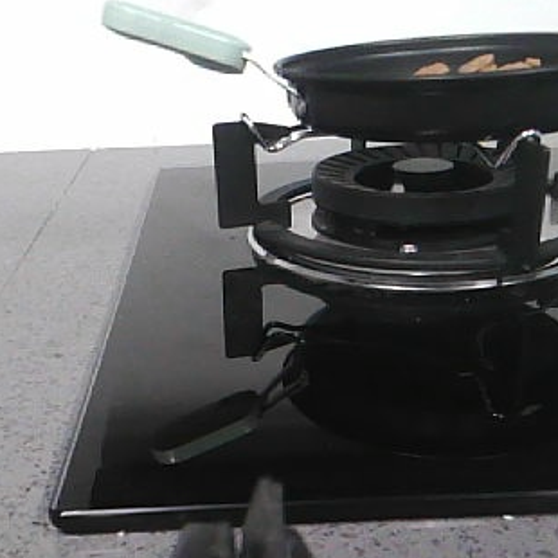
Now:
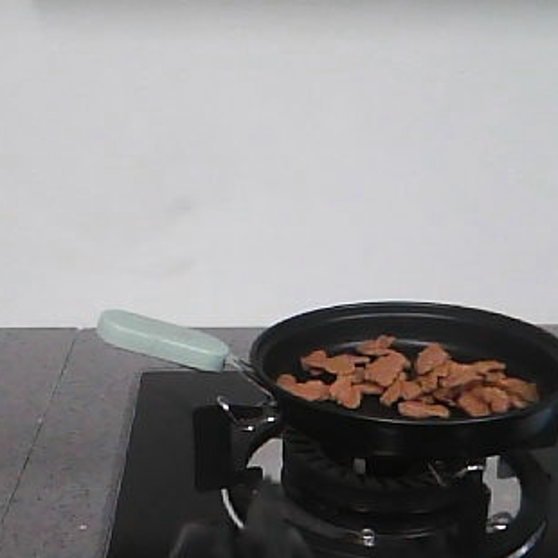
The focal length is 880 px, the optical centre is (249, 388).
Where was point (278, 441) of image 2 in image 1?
[309, 195]
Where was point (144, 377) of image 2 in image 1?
[163, 175]
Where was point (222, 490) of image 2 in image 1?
[247, 227]
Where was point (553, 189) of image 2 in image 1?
out of view
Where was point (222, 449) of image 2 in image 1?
[247, 174]
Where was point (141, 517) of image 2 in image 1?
[161, 262]
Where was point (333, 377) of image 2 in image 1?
hidden
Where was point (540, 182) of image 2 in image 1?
out of view
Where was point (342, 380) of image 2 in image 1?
hidden
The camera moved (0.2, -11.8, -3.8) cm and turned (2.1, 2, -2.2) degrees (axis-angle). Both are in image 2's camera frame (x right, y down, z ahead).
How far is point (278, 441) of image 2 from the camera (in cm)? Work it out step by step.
In image 1: (309, 195)
Lens distortion: small
Without the rotation = (309, 195) rotated by (-2.1, -2, 2.2) degrees = (285, 231)
Disparity in y = 231 - 441 = -210 px
Pixels from centre = 231 - 388 = -157 px
Depth = (focal length · move down - pixels from centre · move ahead) / disparity = (880 · (-11.8) - (-157) · (-3.8)) / (-210) = (-10384 - 596.6) / (-210) = -10980.6 / (-210) = 52.3 cm
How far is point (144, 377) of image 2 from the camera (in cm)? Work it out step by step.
In image 1: (163, 175)
Lens distortion: small
Without the rotation = (163, 175) rotated by (-2.1, -2, 2.2) degrees = (140, 204)
Disparity in y = 204 - 377 = -173 px
Pixels from centre = 204 - 388 = -184 px
Depth = (focal length · move down - pixels from centre · move ahead) / disparity = (880 · (-11.8) - (-184) · (-3.8)) / (-173) = (-10384 - 699.2) / (-173) = -11083.2 / (-173) = 64.1 cm
